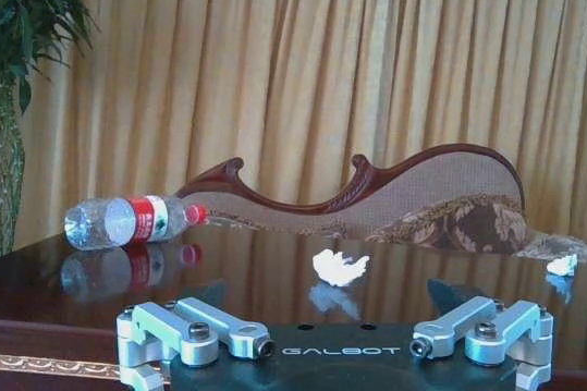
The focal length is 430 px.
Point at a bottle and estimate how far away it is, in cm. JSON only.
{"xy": [99, 224], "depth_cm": 51.7}
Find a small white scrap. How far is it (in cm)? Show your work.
Position in the image: (337, 269)
Endpoints: (313, 264), (363, 273)
Size in the image = sqrt((363 - 313)**2 + (273 - 264)**2) = 51 px
True size ~ 6.2 cm
Distance from the camera = focal length * true size / size in the image = 430 * 6.2 / 51 = 52.3 cm
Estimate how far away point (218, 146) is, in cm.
244.4
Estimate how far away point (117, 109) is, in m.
2.369
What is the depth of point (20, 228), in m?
2.365
